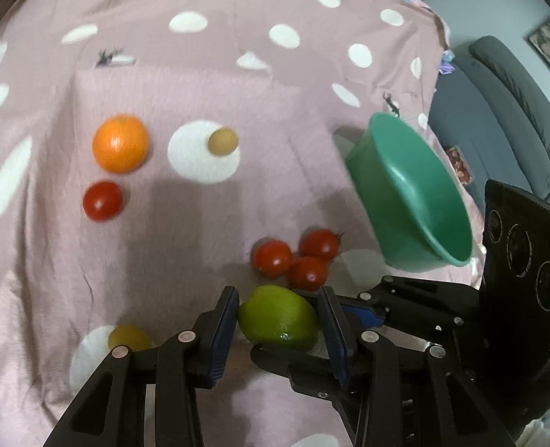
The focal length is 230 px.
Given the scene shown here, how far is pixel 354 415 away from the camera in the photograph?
0.063m

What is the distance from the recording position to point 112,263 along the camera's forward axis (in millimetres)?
128

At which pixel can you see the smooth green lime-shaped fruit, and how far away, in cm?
(278,320), 10.1 cm

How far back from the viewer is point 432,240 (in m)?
0.165

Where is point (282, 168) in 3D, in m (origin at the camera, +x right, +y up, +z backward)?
(0.007, 0.053, -0.222)

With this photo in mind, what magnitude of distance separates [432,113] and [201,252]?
31.45 inches

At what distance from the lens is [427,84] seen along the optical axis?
501 millimetres

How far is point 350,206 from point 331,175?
37 millimetres

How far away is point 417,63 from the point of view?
0.449m

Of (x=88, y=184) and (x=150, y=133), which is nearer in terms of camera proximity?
(x=88, y=184)

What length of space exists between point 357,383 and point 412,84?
71.2cm

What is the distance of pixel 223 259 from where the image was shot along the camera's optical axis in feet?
0.548

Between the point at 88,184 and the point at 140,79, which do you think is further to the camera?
the point at 140,79

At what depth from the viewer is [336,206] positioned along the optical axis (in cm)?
21.1

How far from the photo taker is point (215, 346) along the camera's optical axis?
74 mm

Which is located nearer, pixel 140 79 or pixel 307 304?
pixel 307 304

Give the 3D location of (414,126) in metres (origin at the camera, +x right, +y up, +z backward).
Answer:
(0.399, 0.285, -0.545)

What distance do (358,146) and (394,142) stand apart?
11.4cm
